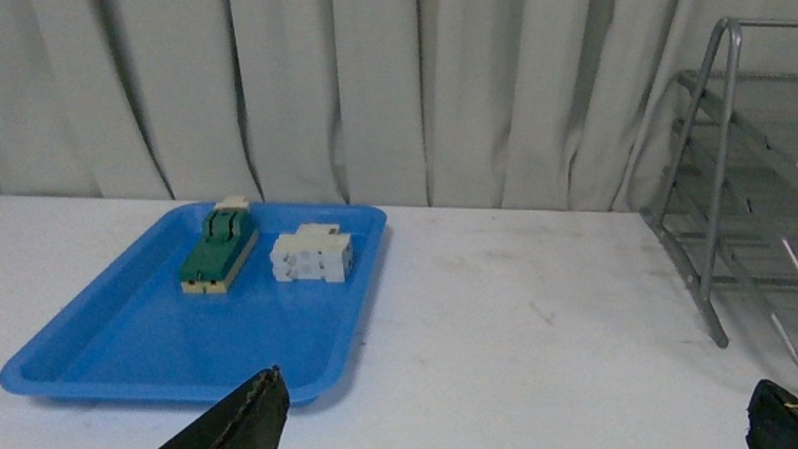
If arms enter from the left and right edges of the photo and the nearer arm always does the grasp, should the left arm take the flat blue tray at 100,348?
yes

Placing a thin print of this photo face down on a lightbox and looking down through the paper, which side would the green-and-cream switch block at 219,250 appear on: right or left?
right

